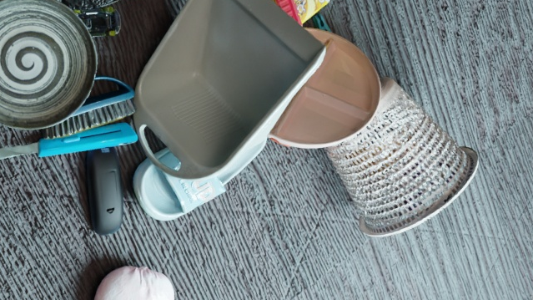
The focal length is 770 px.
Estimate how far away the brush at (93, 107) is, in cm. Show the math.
Opposite edges: (41, 132), (133, 104)
True span across the view ≈ 13.3 cm
Span in the image = √((133 - 41)² + (132 - 104)²) = 96 px
Depth = focal length · true span / span in the image = 770 · 13.3 / 96 = 106.7 cm
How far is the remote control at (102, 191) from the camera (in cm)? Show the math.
Opposite edges: (100, 149), (109, 234)
True span across the view ≈ 12.2 cm
Span in the image = √((109 - 100)² + (234 - 149)²) = 85 px
Depth = focal length · true span / span in the image = 770 · 12.2 / 85 = 110.5 cm
